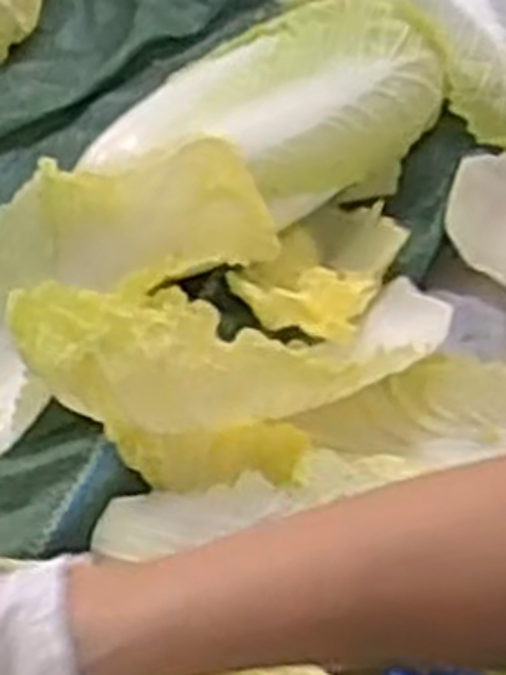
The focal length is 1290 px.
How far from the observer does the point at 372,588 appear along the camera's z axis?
386mm

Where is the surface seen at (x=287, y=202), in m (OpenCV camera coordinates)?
(0.017, -0.068, 0.672)

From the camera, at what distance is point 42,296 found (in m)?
0.544

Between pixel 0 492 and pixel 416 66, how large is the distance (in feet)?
1.068

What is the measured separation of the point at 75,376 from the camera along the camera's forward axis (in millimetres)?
538

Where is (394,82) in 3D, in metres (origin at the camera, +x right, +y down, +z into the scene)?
(0.074, -0.134, 0.716)

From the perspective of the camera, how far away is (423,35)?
0.750 meters

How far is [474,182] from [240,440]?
230 mm

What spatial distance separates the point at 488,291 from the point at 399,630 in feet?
1.173

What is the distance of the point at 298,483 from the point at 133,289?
0.124m

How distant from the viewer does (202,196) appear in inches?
24.30

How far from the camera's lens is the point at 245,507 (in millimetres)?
562

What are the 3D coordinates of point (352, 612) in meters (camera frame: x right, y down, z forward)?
(0.030, 0.082, 0.386)

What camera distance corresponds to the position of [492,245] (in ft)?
2.382

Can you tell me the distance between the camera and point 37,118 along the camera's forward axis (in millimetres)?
766

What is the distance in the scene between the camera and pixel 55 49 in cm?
80.3
